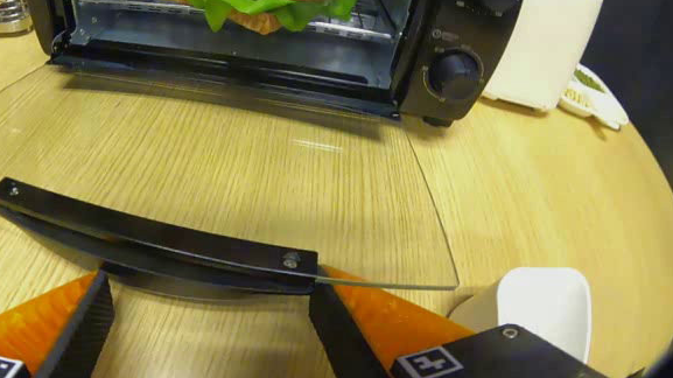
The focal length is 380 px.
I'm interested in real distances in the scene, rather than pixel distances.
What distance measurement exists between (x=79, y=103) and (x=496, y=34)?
29.0cm

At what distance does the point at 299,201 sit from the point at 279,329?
0.082 m

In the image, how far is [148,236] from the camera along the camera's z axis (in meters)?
0.132

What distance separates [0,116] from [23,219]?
0.139 metres

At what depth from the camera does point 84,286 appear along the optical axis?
0.399 ft

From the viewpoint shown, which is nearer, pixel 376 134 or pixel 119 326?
pixel 119 326

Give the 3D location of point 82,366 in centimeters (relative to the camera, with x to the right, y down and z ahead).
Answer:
(-7.3, 7.2, 9.2)

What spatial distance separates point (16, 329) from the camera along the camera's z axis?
0.081 m

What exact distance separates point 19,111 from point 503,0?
331 millimetres

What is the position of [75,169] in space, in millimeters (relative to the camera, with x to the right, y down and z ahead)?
(-147, -8, 182)

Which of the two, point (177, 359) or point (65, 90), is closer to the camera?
point (177, 359)

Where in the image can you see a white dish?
(538, 307)

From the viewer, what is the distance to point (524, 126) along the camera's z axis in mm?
324

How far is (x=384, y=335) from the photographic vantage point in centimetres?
11.4

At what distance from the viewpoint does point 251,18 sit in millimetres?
187

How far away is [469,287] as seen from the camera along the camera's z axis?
201 mm

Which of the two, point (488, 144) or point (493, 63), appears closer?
point (493, 63)

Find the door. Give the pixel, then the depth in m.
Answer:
(194, 155), 0.213 m

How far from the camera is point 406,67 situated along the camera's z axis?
23.9cm

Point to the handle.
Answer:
(159, 243)
